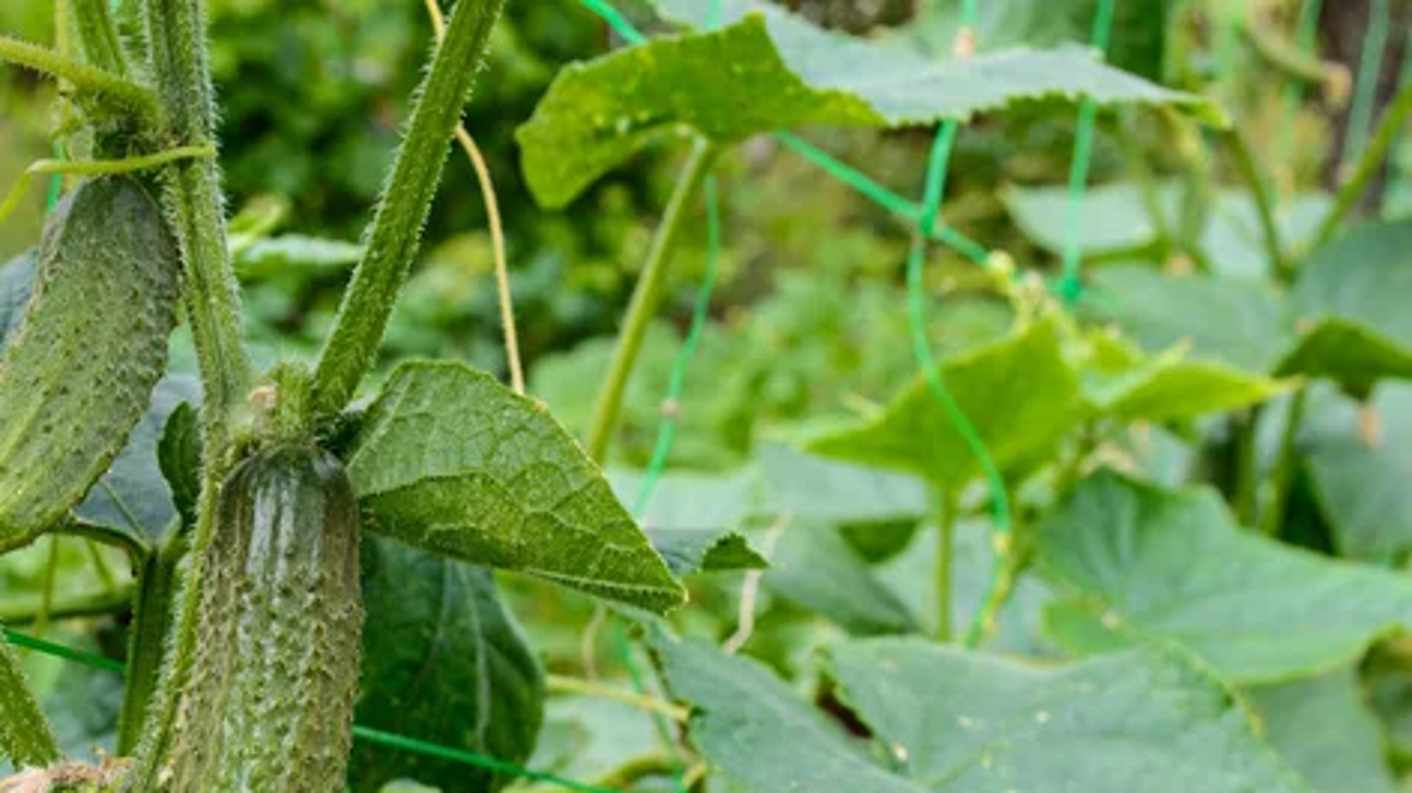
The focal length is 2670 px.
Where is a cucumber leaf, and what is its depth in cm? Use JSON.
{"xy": [498, 486], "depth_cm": 44.9}
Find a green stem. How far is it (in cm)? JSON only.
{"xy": [647, 300], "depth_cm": 69.4}
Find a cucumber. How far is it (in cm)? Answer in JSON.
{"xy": [261, 719], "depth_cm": 43.3}
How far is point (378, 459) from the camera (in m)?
0.464
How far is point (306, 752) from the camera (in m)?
0.435
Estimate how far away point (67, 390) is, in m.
0.448
